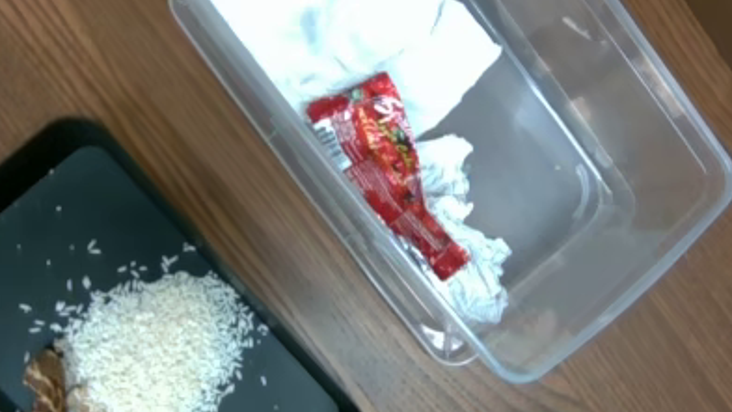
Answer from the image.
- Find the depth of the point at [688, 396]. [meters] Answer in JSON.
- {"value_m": 0.459}
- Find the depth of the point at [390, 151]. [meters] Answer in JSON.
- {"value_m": 0.379}
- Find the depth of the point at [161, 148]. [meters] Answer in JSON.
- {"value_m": 0.390}
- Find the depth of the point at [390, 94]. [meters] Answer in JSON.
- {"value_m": 0.386}
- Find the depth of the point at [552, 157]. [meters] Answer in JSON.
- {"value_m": 0.447}
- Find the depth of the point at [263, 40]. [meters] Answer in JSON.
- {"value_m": 0.398}
